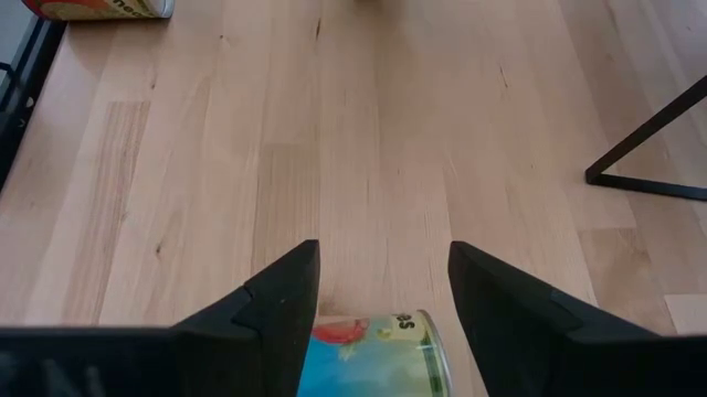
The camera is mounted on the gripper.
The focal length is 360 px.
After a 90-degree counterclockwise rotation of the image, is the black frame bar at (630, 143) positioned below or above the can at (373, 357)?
above
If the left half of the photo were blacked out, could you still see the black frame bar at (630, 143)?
yes
